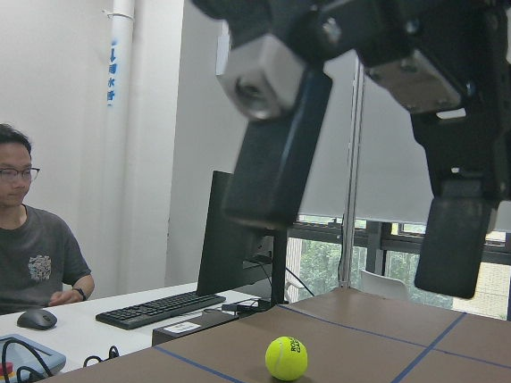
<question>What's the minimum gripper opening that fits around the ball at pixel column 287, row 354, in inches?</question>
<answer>2.7 inches</answer>
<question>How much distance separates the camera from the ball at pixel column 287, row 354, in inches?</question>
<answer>25.8 inches</answer>
